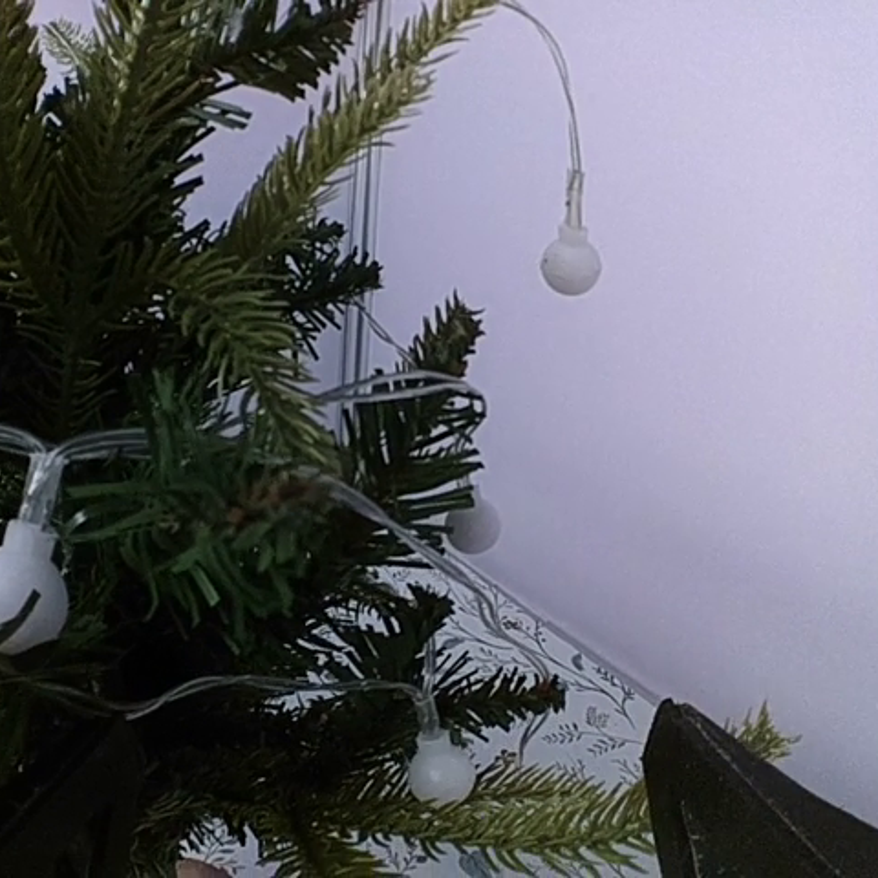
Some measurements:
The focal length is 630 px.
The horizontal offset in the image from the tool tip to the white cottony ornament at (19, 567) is 4.9 cm left.
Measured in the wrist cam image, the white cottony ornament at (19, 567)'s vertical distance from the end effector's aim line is 4.1 cm up.
